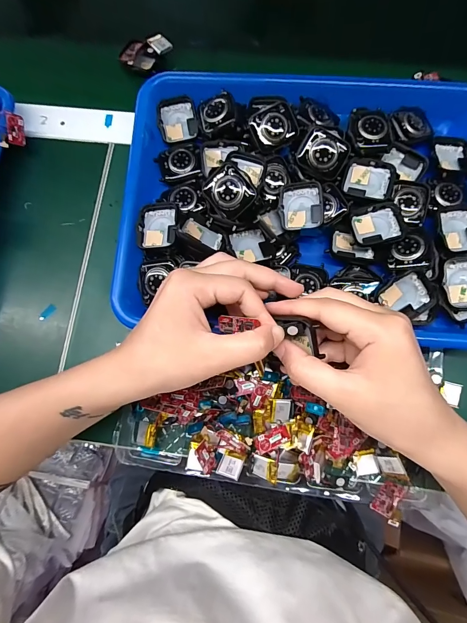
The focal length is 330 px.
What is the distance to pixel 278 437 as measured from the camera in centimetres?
25.2

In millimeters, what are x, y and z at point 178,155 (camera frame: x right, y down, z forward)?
(-51, -144, 301)

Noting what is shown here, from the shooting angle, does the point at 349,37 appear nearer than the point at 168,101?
No

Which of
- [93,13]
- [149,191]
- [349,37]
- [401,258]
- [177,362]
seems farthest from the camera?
[93,13]

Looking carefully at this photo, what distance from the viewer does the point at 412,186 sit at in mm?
283

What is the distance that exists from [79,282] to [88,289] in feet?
0.034

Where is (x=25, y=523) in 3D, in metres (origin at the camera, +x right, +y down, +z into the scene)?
(-0.479, 0.487, 0.750)

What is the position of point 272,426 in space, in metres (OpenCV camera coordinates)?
(0.031, 0.092, 0.260)

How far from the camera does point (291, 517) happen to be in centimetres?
33.8

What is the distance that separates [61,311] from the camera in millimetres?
310

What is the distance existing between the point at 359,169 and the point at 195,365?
0.763 ft

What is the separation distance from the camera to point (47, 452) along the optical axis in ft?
0.826

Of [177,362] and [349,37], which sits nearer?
[177,362]

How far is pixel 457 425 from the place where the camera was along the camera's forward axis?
19.7cm

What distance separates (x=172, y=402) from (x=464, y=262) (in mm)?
265

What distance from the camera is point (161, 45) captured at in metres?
0.357

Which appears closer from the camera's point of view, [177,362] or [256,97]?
[177,362]

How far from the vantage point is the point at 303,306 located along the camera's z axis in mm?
214

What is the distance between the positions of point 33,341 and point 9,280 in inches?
2.88

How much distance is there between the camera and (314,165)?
0.283 metres

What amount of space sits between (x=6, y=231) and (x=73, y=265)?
0.082 metres

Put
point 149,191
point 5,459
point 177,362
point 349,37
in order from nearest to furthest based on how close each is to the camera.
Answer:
point 177,362 → point 5,459 → point 149,191 → point 349,37
